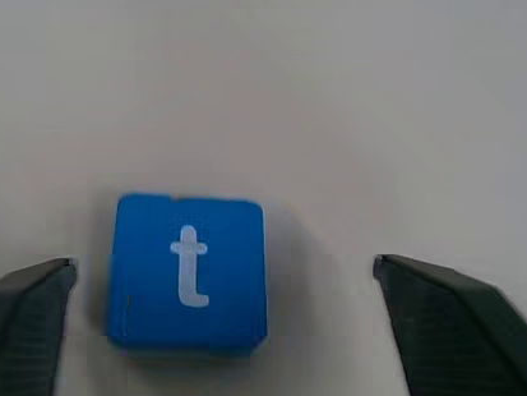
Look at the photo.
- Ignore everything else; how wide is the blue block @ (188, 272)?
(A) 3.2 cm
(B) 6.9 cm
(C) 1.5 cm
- A
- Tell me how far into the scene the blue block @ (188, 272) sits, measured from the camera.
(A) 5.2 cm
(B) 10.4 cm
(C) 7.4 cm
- B
